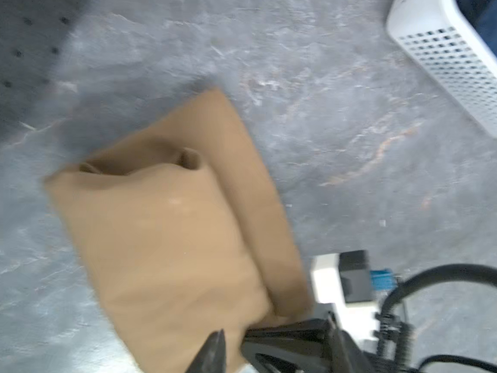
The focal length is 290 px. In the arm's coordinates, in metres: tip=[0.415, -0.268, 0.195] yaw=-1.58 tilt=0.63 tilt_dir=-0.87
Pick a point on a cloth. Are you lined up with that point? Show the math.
Cloth: at (168, 206)
Spot straight below the gripper: (186, 232)
Error right in the picture ≈ -0.012 m
Error up in the picture ≈ 0.021 m
Picture right, in the arm's axes = (cos(yaw), sin(yaw)) = (cos(-1.58), sin(-1.58)) = (-0.009, -1.000)
Picture up, in the arm's axes = (-sin(yaw), cos(yaw)) = (1.000, -0.009)
Move = error right × picture right + error up × picture up = -0.012 × (-0.009, -1.000) + 0.021 × (1.000, -0.009) = (0.021, 0.012) m
New position = tip + move = (0.415, -0.268) + (0.021, 0.012) = (0.436, -0.256) m
Length of the move = √(0.021² + 0.012²) = 0.024 m
Lined up (within 0.02 m)? 0.024 ≥ 0.02, so no
